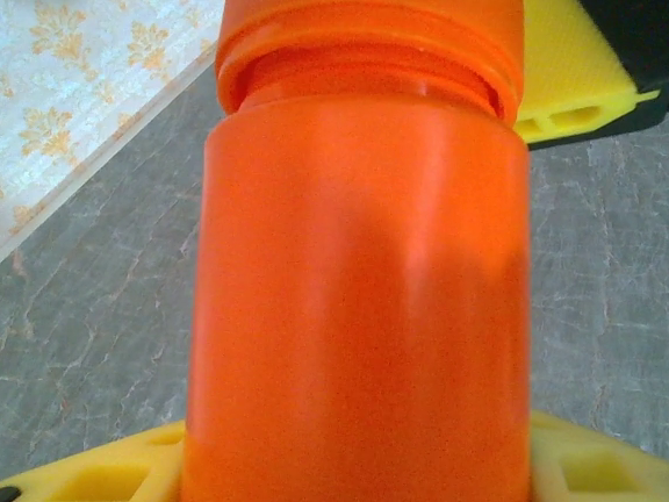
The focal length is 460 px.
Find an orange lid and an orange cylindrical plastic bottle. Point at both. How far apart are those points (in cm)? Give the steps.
Orange lid: pixel (465, 24), depth ≈ 6.0 cm
Orange cylindrical plastic bottle: pixel (359, 400), depth ≈ 5.3 cm
Offset across the image ≈ 4.9 cm
Depth offset = 6.0 − 5.3 = 0.7 cm
Distance = √(offset across the image² + depth offset²) = √(4.9² + 0.7²) = 4.9 cm
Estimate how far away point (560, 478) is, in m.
0.061
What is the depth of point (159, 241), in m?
0.398
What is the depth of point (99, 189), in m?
0.445
